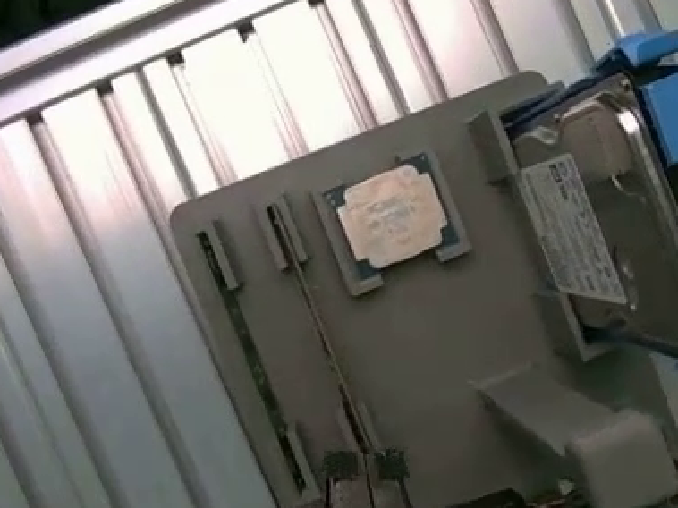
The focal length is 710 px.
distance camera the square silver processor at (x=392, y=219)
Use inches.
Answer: about 13.7 in
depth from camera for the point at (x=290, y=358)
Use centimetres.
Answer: about 35.9 cm
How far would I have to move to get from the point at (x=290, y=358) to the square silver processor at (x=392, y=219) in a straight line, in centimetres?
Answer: about 8.8 cm
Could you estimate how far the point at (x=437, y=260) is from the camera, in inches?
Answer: about 14.2 in
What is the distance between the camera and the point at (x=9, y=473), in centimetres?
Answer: about 36.1 cm
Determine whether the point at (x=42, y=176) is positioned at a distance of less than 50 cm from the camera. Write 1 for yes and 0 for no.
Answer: 1
